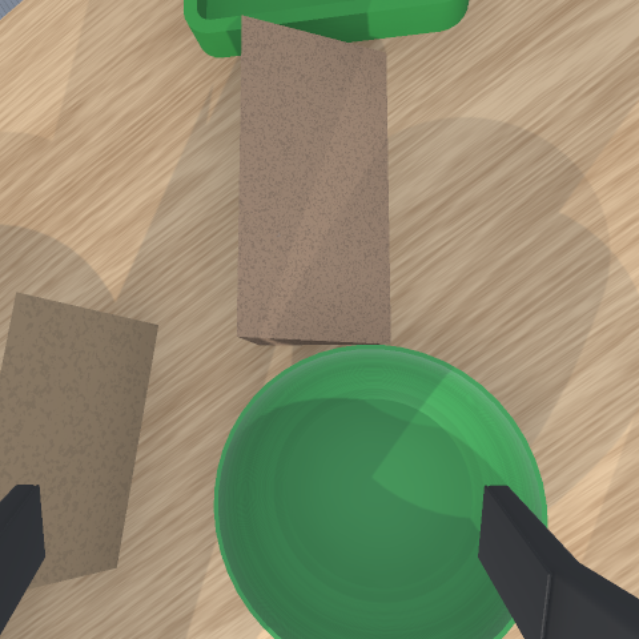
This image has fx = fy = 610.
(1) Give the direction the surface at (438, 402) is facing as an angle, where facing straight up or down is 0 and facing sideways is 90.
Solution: 51 deg.
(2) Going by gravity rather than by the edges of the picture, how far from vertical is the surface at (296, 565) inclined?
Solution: 41 deg.
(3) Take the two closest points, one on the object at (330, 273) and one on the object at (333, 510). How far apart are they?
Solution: 1.3 centimetres.
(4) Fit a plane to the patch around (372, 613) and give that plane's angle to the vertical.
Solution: 38 deg.
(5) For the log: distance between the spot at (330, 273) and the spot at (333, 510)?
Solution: 9.7 centimetres.
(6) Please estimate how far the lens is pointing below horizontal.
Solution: 80 deg.
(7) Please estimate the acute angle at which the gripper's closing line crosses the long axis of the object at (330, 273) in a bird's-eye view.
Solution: 90 deg.
